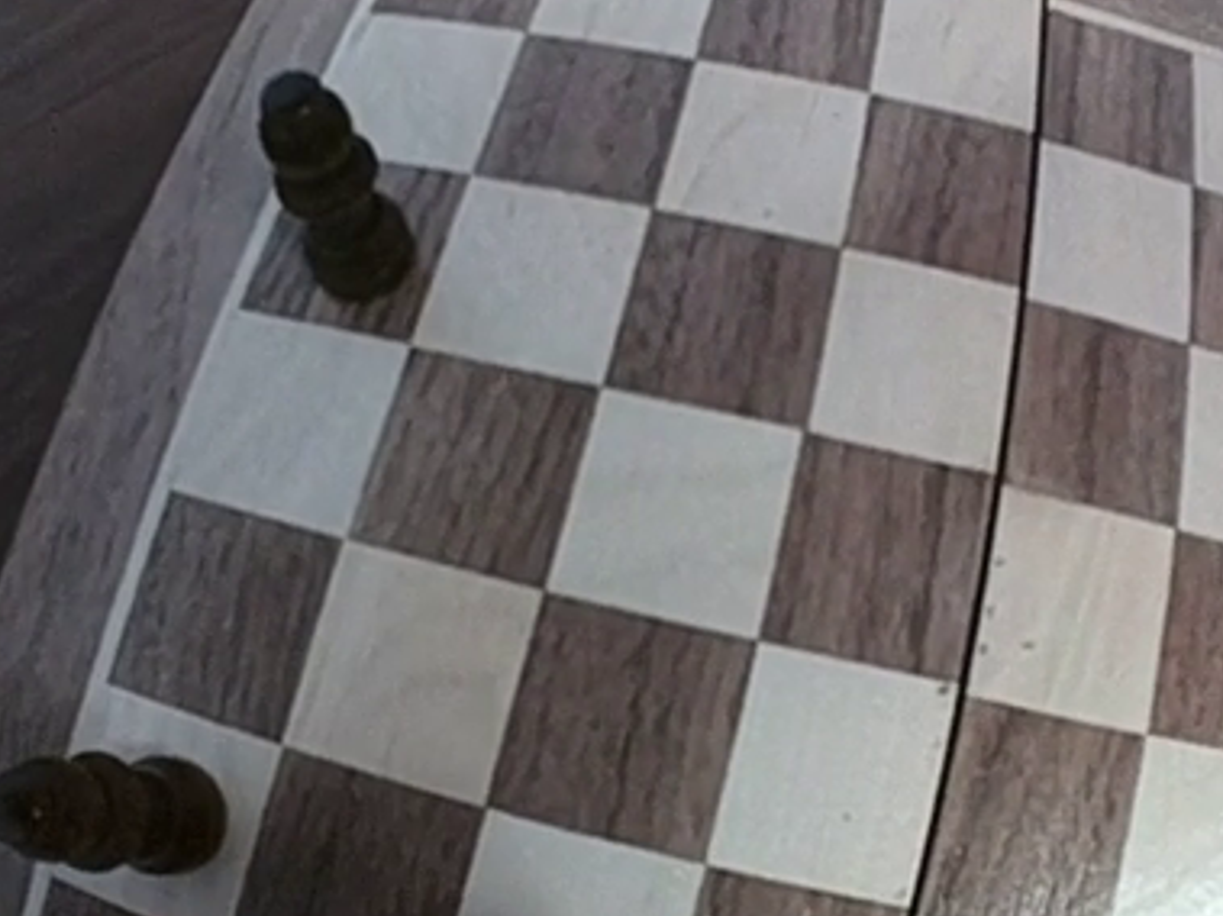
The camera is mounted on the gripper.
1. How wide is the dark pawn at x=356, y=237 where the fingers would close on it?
about 1.4 cm
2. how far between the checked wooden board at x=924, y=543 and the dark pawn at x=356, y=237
about 9.1 cm
